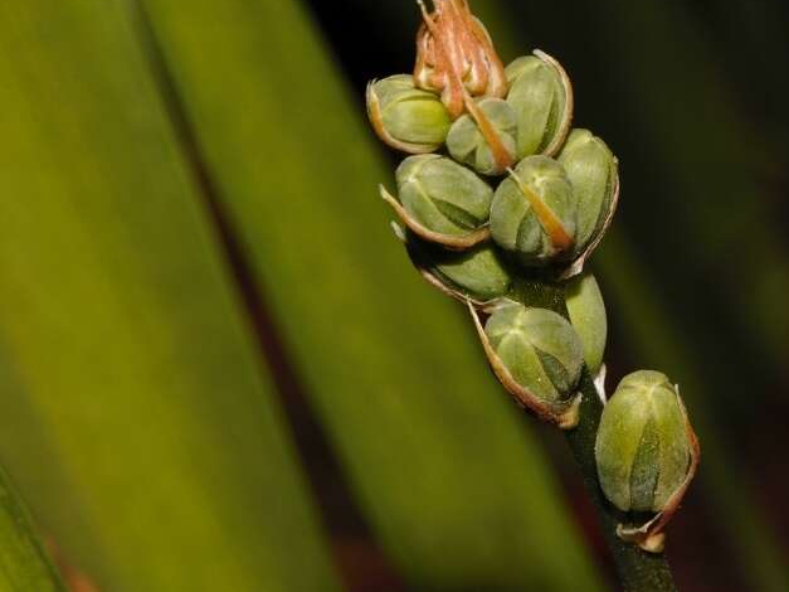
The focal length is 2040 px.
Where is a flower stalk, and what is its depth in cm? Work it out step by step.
Location: (532, 263)
Opposite edges: (422, 6), (673, 586)
Span in the image = sqrt((673 - 422)**2 + (586 - 6)**2) = 632 px
True span ~ 5.3 cm
Depth = focal length * true span / span in the image = 2040 * 5.3 / 632 = 17.1 cm
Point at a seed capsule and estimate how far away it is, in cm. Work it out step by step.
Location: (646, 452)
Opposite edges: (644, 370), (646, 548)
Span in the image = sqrt((646 - 644)**2 + (548 - 370)**2) = 178 px
True span ~ 1.5 cm
Depth = focal length * true span / span in the image = 2040 * 1.5 / 178 = 17.2 cm
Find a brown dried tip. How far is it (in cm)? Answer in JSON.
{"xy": [456, 51], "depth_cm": 16.9}
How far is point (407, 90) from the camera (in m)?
0.170
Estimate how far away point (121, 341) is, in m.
0.220
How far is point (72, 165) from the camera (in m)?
0.213
